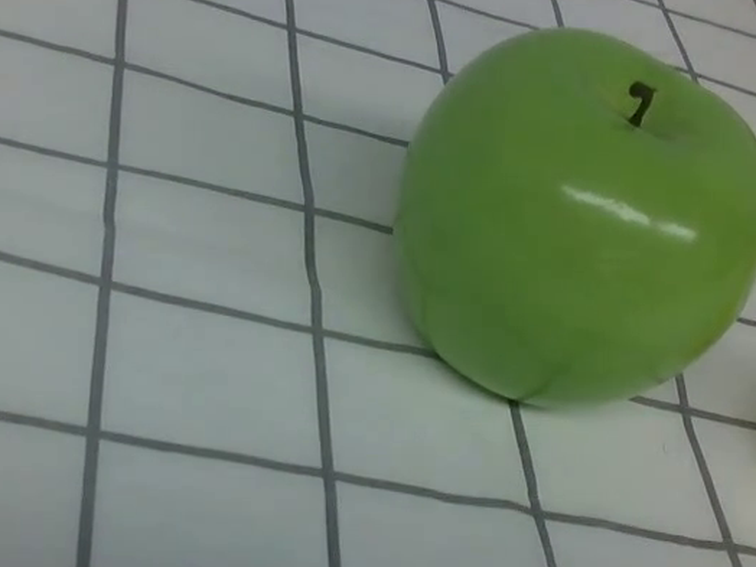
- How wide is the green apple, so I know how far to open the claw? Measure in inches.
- 2.9 in.
